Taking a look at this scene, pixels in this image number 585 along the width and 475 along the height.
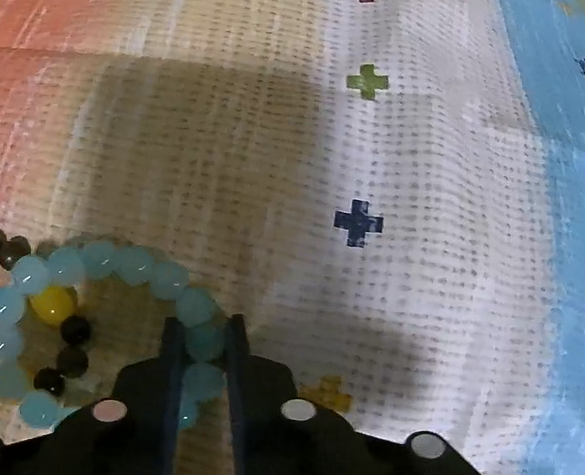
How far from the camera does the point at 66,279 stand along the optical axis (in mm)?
111

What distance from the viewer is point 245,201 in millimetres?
131

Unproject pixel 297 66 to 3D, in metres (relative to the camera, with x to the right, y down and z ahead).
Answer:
(0.004, -0.065, 0.150)

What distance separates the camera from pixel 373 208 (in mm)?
137

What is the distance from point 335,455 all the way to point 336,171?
0.307 feet

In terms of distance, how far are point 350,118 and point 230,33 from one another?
5.9 centimetres

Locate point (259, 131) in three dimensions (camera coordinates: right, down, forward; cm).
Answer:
(-1.1, -3.6, 13.9)

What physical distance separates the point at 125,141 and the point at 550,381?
7.08 inches

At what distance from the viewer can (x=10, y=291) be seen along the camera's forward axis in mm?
107

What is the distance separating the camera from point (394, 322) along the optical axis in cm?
12.7

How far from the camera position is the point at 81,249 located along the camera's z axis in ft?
0.380

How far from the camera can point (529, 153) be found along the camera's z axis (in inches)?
6.13

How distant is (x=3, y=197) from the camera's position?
0.115m

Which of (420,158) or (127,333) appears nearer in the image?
(127,333)

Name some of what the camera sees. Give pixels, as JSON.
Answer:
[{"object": "blue bead bracelet", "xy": [103, 264]}]

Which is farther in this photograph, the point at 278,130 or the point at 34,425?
the point at 278,130

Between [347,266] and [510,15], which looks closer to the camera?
[347,266]

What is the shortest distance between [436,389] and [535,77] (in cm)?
15.5
